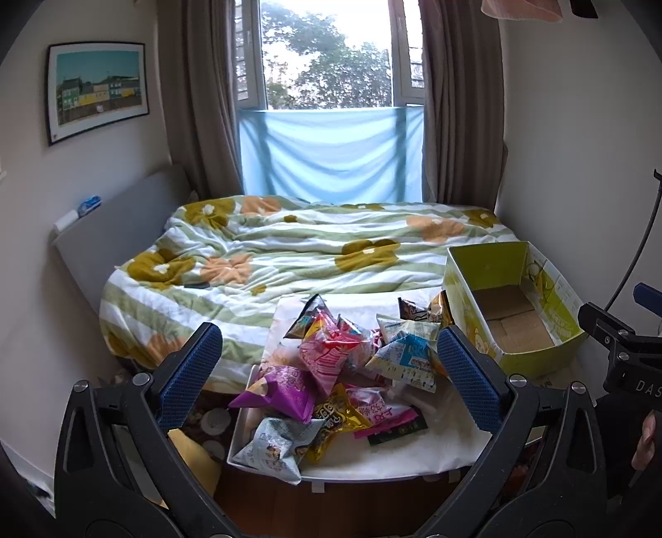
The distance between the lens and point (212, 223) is 124.1 cm.
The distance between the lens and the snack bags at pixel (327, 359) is 37.4 cm.
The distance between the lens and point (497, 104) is 113.4 cm.
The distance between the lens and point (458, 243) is 109.6 cm.
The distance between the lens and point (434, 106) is 122.2 cm.
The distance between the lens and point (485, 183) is 145.2 cm.
